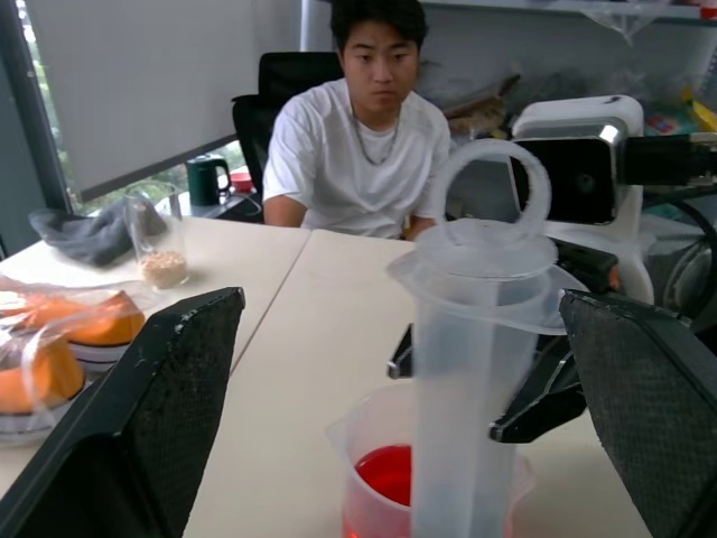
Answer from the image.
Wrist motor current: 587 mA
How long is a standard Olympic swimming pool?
50 metres
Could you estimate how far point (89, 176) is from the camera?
101.0cm
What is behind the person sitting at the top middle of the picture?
It's a black office chair.
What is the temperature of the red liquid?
I can't tell its temperature from a photo.
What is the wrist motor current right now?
587 mA
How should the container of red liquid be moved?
Grip it gently, keep it upright and move it slowly so nothing spills.
